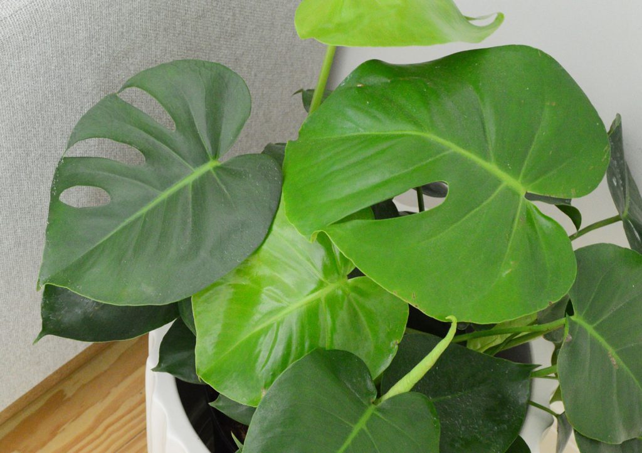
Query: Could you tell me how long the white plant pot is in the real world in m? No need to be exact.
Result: 0.29 m
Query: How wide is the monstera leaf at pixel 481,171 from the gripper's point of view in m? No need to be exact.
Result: 0.20 m
